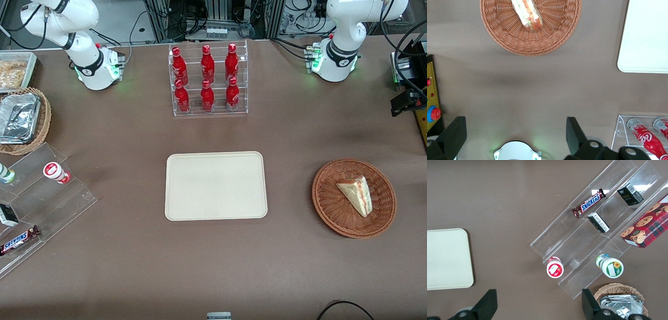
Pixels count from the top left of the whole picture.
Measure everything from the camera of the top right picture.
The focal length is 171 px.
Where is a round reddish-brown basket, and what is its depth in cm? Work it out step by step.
Location: (555, 23)
Edges: (479, 6), (581, 6)
Span in the image = 581 - 479 = 102 px
Physical span ≈ 29.6 cm
Depth = focal length · physical span / span in the image = 171 · 29.6 / 102 = 49.6 cm
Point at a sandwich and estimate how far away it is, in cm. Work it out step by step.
Location: (525, 5)
Edges: (515, 11), (533, 2)
Span in the image = √((533 - 515)² + (11 - 2)²) = 20 px
Physical span ≈ 5.3 cm
Depth = focal length · physical span / span in the image = 171 · 5.3 / 20 = 45.3 cm
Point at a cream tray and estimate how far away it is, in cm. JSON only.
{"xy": [647, 32], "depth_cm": 55.9}
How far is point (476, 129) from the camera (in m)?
0.700
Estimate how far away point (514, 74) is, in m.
0.621
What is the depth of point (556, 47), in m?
0.529
